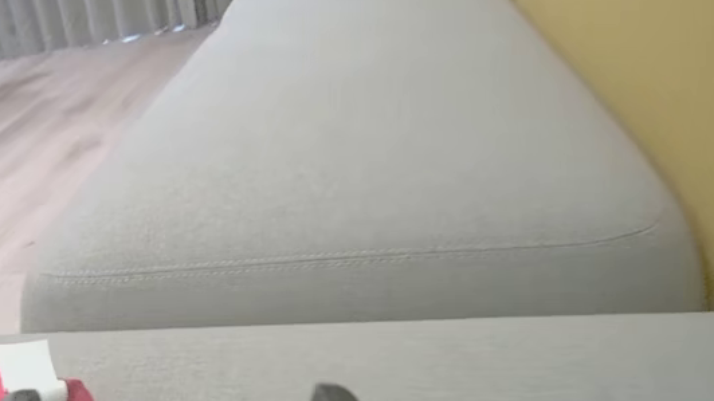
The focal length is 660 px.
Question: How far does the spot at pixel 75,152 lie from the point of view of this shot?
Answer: That's 196.3cm.

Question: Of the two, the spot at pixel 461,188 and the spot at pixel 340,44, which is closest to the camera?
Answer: It's the spot at pixel 461,188.

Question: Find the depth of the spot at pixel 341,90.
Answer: Its depth is about 79.2cm.

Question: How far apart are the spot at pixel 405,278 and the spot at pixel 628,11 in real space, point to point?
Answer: It comes to 42.2cm.

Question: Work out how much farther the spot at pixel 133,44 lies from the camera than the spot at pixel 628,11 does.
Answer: It's 260.4cm deeper.

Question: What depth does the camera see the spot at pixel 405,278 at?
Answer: 51.9cm.

